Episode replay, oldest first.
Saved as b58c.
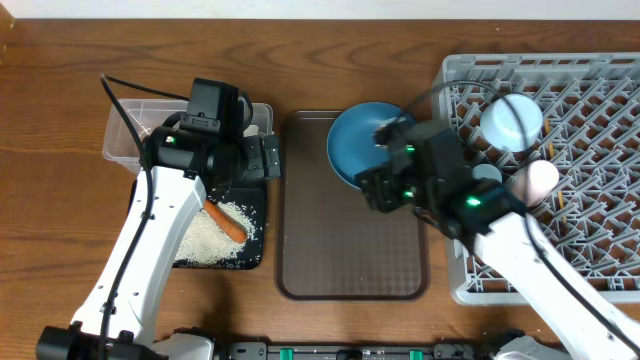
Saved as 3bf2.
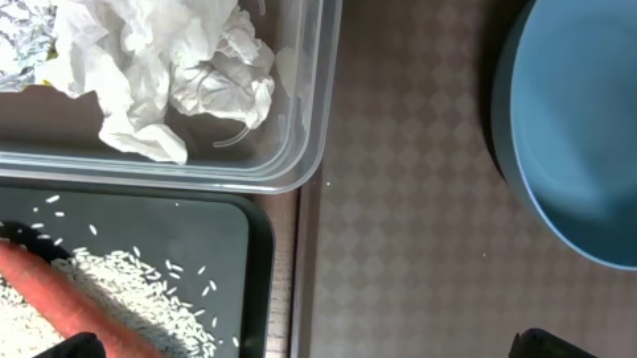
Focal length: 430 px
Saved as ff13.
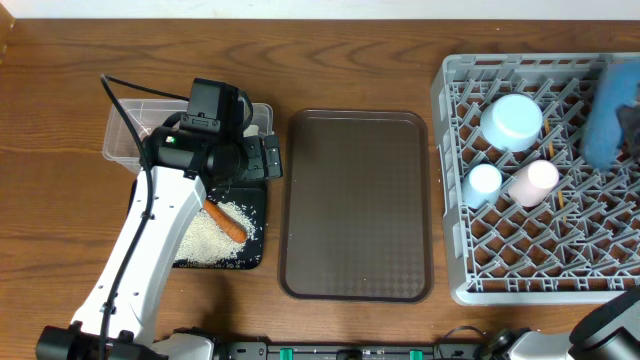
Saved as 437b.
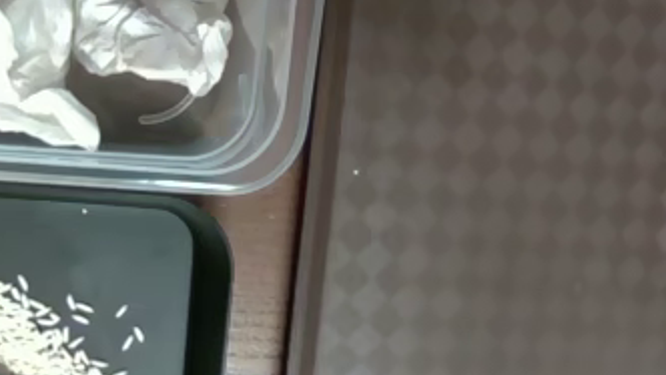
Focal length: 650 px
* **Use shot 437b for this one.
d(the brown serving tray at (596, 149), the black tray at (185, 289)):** 7.4 inches
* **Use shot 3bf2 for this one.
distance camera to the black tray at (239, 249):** 9.9 inches
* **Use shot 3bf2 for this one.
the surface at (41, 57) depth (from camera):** 7.2 inches
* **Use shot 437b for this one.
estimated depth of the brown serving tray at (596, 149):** 11.7 inches
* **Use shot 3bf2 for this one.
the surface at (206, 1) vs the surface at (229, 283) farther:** The surface at (229, 283)
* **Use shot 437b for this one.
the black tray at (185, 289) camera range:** 9.8 inches
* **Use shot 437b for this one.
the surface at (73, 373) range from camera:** 9.4 inches
